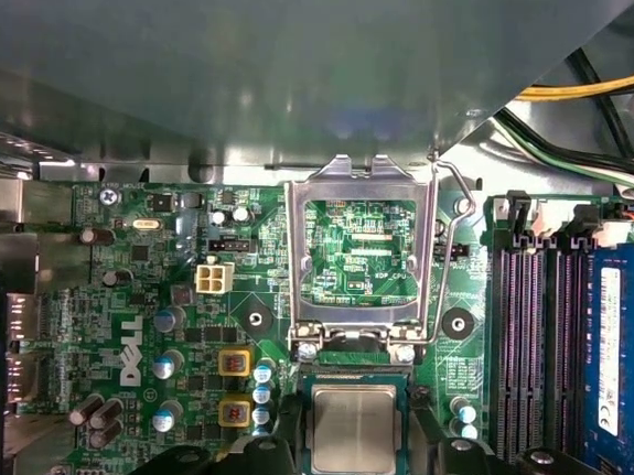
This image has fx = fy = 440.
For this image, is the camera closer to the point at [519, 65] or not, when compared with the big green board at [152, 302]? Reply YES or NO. YES
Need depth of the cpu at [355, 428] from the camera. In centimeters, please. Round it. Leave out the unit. 15
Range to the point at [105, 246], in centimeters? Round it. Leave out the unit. 16
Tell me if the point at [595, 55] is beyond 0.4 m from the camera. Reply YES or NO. NO
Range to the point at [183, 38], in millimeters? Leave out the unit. 65
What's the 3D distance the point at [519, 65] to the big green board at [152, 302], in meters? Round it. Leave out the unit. 0.14
